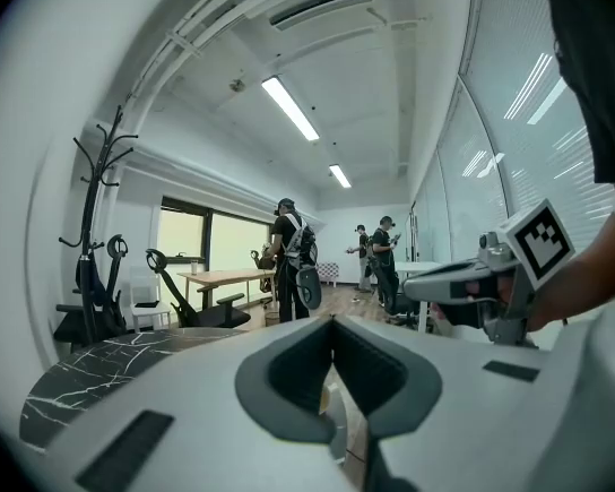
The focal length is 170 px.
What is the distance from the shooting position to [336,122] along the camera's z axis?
269.2 centimetres

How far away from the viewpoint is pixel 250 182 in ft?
10.308

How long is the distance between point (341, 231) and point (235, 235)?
3073mm

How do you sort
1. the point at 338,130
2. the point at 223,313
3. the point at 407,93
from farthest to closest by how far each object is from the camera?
the point at 338,130 > the point at 407,93 > the point at 223,313

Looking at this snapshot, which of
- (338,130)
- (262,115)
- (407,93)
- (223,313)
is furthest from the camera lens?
(338,130)

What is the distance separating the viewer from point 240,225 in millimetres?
3517

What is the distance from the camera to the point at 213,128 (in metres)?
2.299

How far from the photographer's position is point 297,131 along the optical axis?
287.5 cm

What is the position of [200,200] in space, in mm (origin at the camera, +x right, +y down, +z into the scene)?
(-1775, -707, 2548)

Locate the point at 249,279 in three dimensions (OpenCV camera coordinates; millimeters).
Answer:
(-813, 478, 2347)

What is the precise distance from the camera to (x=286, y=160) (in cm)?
387.8

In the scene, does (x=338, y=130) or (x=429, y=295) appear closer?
(x=429, y=295)

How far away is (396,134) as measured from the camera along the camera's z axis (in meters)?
2.637

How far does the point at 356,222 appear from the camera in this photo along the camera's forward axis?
16.248 feet

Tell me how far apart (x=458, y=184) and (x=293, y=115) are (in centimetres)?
215.5

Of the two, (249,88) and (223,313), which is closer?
(223,313)

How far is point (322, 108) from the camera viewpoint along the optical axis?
2.357 metres

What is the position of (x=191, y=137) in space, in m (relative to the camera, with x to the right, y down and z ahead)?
(-1.770, -1.551, 2.008)

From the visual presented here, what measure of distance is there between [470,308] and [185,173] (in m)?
2.602

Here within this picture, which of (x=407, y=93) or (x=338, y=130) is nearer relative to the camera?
(x=407, y=93)

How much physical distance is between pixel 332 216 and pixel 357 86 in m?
3.750

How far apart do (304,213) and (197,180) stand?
264.8 centimetres

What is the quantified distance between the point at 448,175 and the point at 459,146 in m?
0.442
